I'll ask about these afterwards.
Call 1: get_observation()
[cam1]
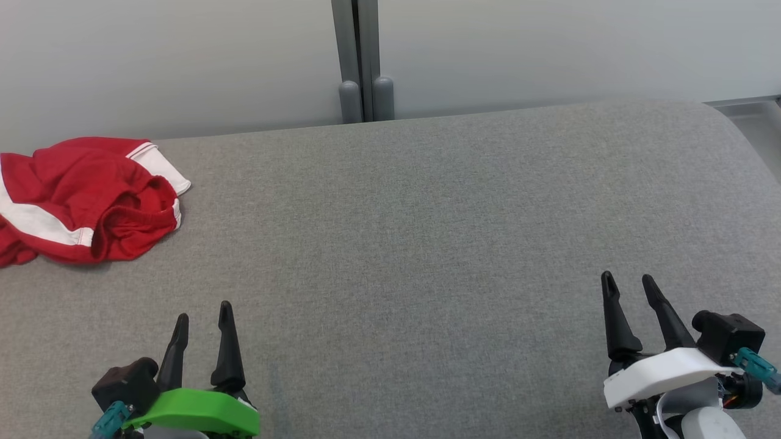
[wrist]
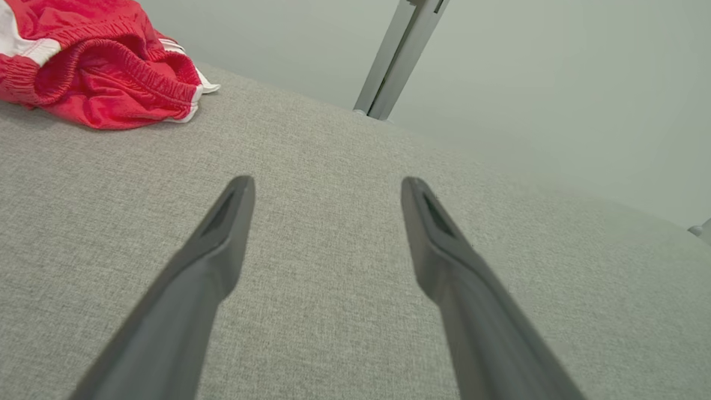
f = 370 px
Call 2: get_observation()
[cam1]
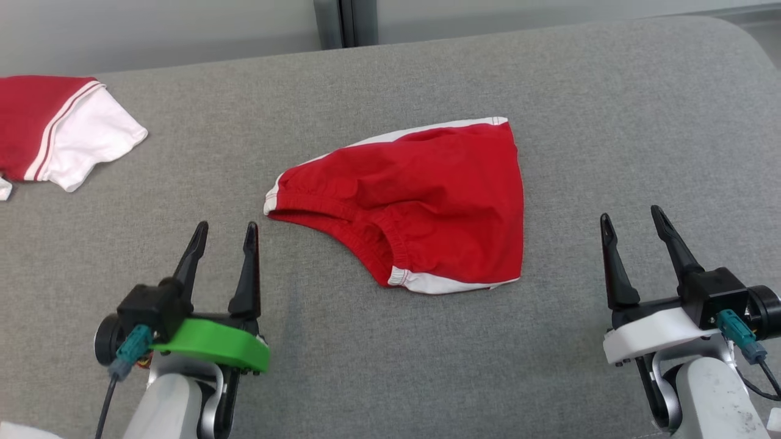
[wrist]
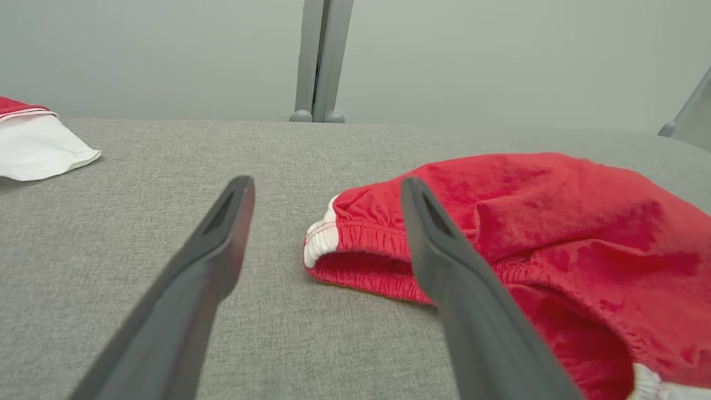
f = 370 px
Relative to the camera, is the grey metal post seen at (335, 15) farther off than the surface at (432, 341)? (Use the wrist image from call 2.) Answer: Yes
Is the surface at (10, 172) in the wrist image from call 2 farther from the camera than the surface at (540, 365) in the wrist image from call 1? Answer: Yes
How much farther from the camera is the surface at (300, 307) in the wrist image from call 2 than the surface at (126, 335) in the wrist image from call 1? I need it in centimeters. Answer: 13.9 cm
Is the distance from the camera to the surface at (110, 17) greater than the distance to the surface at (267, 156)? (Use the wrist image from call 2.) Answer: Yes
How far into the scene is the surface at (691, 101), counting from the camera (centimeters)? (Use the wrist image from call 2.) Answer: 97.7 cm
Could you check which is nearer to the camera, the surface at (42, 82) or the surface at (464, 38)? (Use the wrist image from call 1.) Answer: The surface at (42, 82)
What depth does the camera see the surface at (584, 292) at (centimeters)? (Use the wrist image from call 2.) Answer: 21.4 cm
